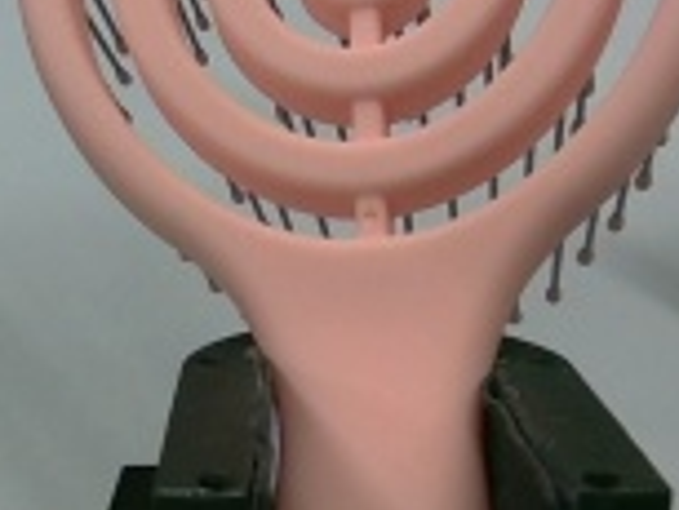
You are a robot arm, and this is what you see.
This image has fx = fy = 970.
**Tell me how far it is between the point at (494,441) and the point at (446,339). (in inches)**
It comes to 0.4 in.

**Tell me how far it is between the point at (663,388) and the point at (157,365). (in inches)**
It comes to 5.4 in.

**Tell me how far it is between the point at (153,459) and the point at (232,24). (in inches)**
It comes to 7.0 in.

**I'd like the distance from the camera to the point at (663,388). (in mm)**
Around 251 mm.

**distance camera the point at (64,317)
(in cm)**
The point at (64,317) sits about 29.0 cm away.

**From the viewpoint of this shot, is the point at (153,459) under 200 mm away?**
no

